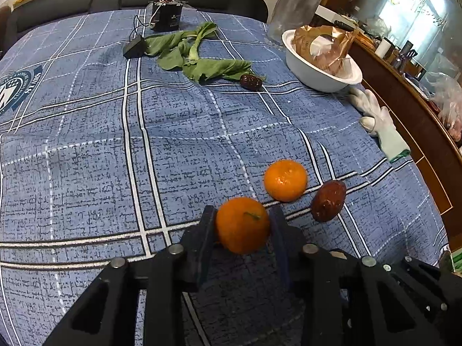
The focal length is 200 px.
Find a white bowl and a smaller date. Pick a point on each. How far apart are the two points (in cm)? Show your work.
White bowl: at (320, 73), depth ~ 24.4 cm
Smaller date: at (251, 82), depth ~ 22.3 cm
Offset across the image ~ 10.2 cm
Depth offset = 24.4 - 22.3 = 2.1 cm
Distance = sqrt(offset across the image**2 + depth offset**2) = sqrt(10.2**2 + 2.1**2) = 10.4 cm
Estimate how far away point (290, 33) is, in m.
0.28
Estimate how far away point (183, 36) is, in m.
0.26
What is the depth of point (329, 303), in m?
0.05
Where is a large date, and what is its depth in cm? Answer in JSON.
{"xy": [328, 200], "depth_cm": 14.0}
